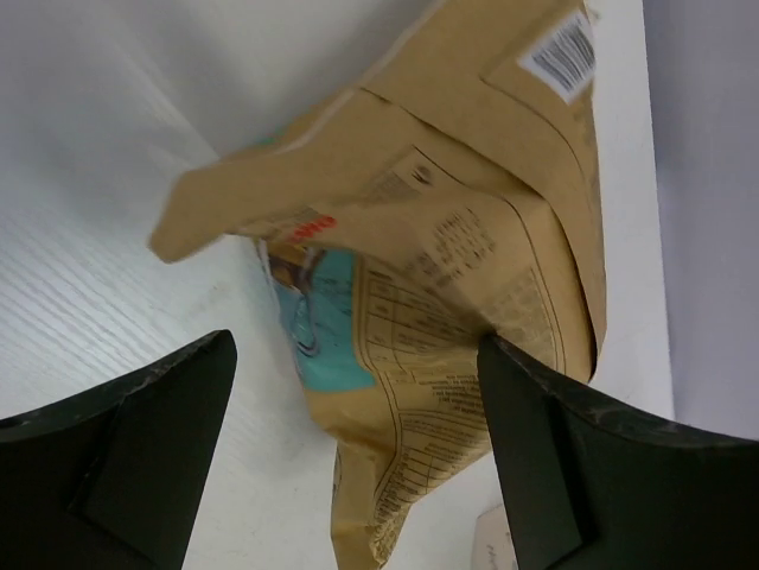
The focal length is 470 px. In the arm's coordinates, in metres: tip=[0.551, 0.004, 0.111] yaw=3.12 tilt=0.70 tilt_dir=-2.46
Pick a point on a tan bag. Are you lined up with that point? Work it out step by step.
Tan bag: at (451, 238)
Where the gripper would land if lowered straight down: (315, 306)
Offset right in the picture ≈ 0.024 m
Offset up in the picture ≈ 0.035 m
Picture right, in the arm's axes = (cos(yaw), sin(yaw)) = (cos(3.12), sin(3.12)) = (-1.000, 0.022)
Picture up, in the arm's axes = (-sin(yaw), cos(yaw)) = (-0.022, -1.000)
Move = offset right × picture right + offset up × picture up = 0.024 × (-1.000, 0.022) + 0.035 × (-0.022, -1.000) = (-0.025, -0.034) m
Target = tip + move = (0.551, 0.004) + (-0.025, -0.034) = (0.526, -0.030) m
Distance to move = √((-0.025)² + (-0.034)²) = 0.042 m
Lined up (within 0.02 m)? 0.042 ≥ 0.02, so no
